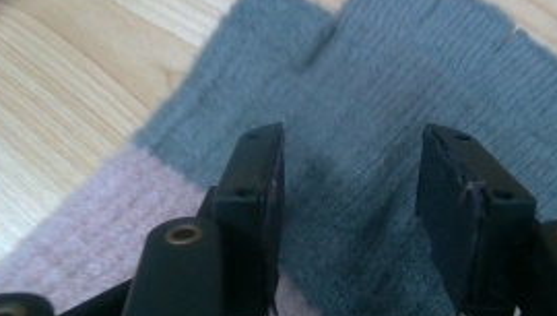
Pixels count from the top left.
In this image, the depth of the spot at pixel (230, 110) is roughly 135 mm.
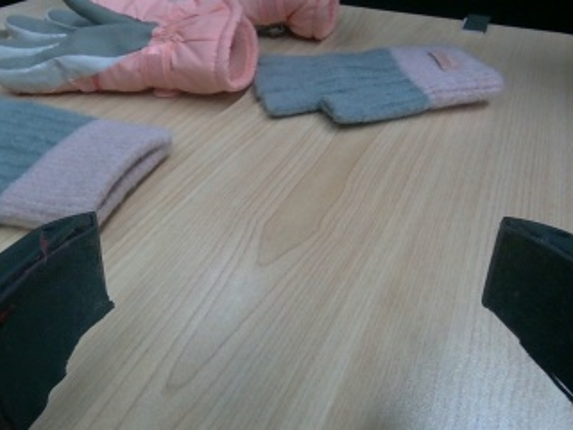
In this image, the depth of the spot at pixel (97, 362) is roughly 126 mm.
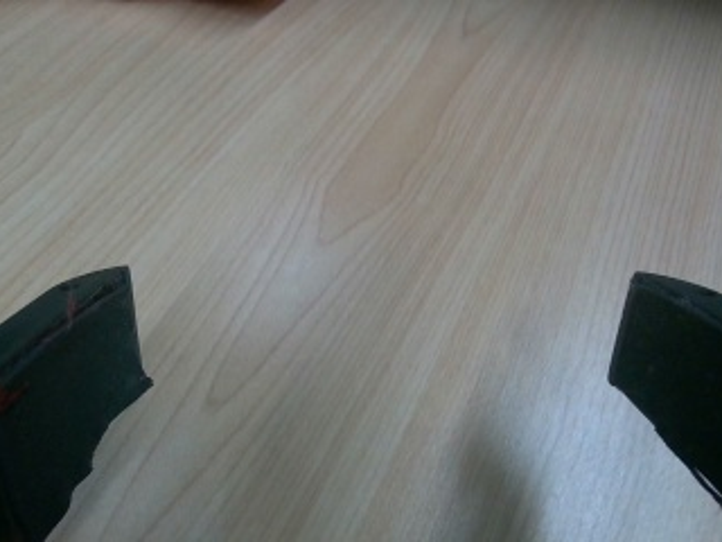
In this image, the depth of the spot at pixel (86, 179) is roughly 168 mm.
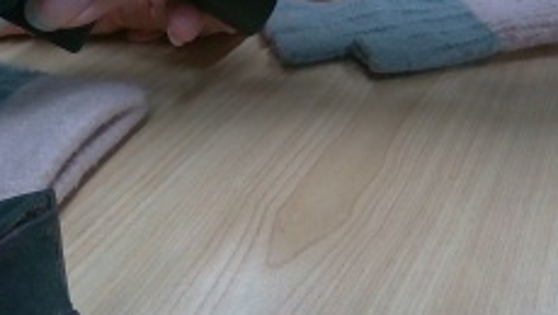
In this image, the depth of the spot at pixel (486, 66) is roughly 249 mm.
